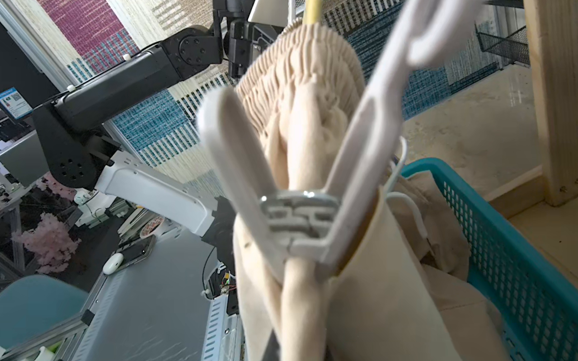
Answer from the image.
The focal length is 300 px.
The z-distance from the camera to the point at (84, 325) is 0.802 metres.
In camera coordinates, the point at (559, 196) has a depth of 0.417 metres.
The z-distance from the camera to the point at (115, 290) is 0.871 metres.
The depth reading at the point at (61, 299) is 1.364 metres.
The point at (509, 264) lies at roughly 0.333 metres from the camera.
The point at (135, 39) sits 0.722 metres from the camera.
